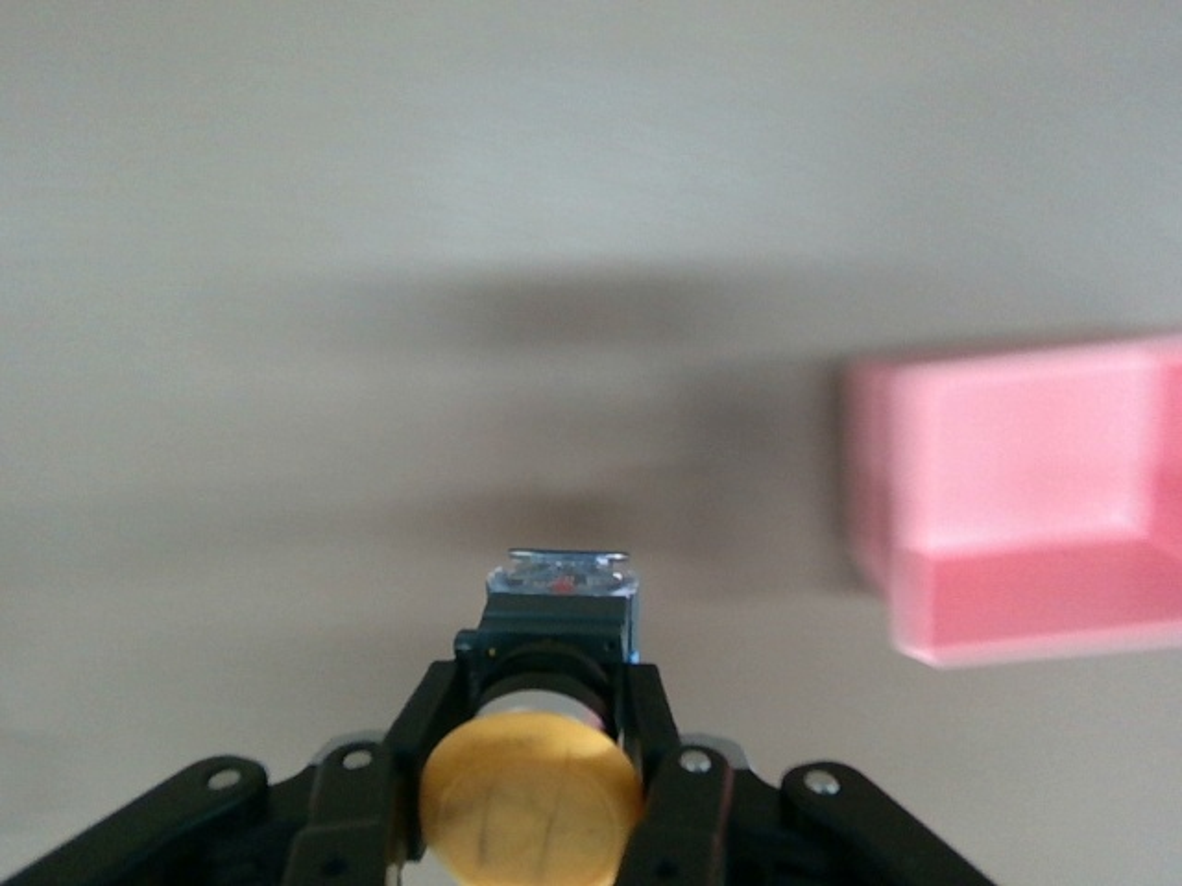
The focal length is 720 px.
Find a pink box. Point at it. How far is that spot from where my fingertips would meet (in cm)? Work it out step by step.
Where the fingertips would meet: at (548, 705), depth: about 16.4 cm
Pink box: at (1025, 488), depth: about 32.1 cm
Ahead = object depth - fingertip depth = 32.1 - 16.4 = 15.7 cm
Right of the fingertips: about 20.6 cm
Down from the fingertips: about -4.1 cm
Total distance = sqrt(ahead^2 + right^2 + down^2) = sqrt(15.7^2 + 20.6^2 + (-4.1)^2) = 26.2 cm
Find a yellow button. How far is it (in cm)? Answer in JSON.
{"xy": [532, 803], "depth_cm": 11.6}
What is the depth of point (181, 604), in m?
0.326
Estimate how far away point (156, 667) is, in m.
0.334
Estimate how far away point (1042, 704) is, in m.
0.352
